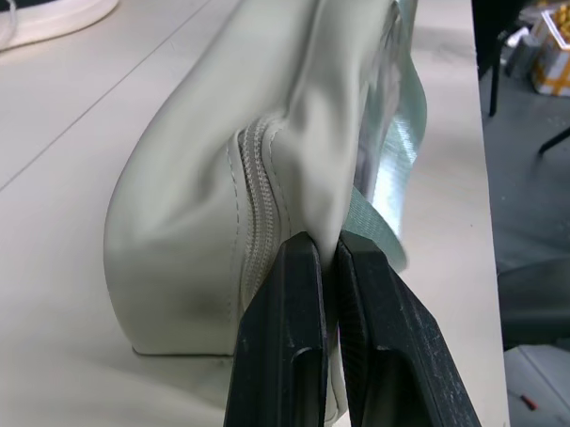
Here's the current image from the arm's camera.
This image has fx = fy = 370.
Q: I want to know how far the surface at (439,47) is from the camera.
A: Estimated at 47.4 centimeters.
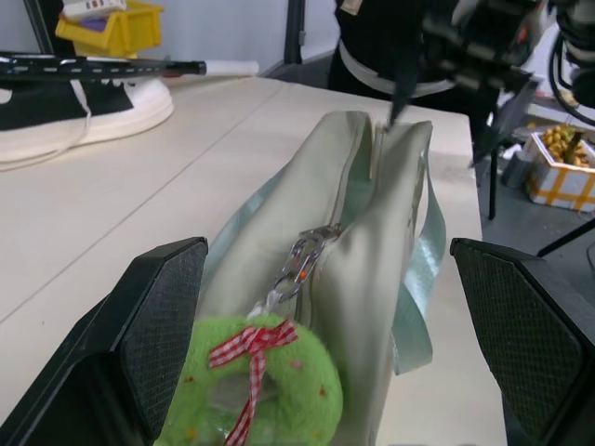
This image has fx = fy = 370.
Q: I want to know how far the surface at (134,393) is from the camera.
A: Estimated at 6.1 centimeters.
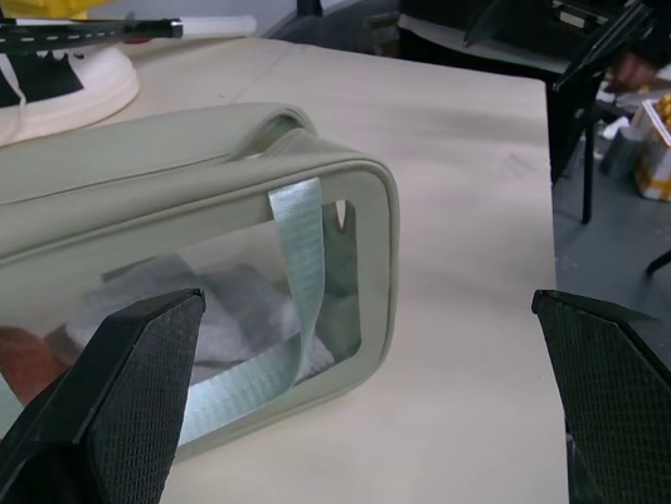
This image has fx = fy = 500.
Q: I want to know how far the surface at (584,408) is from the camera.
A: Estimated at 8.3 centimeters.
